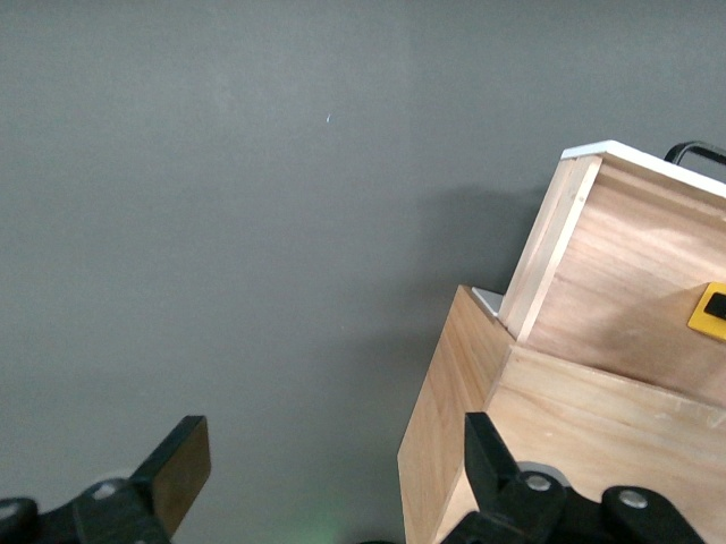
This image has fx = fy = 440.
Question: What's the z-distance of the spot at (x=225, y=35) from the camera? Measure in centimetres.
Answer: I'd estimate 48.3 cm.

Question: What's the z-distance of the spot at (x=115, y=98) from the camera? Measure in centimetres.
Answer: I'd estimate 49.9 cm.

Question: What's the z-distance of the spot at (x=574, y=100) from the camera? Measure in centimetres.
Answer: I'd estimate 49.7 cm.

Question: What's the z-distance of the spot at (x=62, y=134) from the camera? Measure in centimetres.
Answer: I'd estimate 51.0 cm.

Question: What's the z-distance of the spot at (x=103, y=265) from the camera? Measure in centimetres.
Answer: I'd estimate 54.8 cm.

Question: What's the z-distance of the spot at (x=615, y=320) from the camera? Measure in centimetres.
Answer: I'd estimate 43.2 cm.

